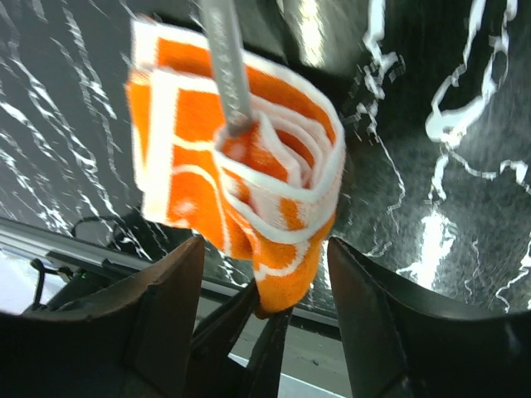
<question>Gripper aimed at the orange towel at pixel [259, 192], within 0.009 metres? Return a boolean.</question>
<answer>false</answer>
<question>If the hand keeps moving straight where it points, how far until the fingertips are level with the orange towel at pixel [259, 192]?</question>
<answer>around 1.2 centimetres</answer>
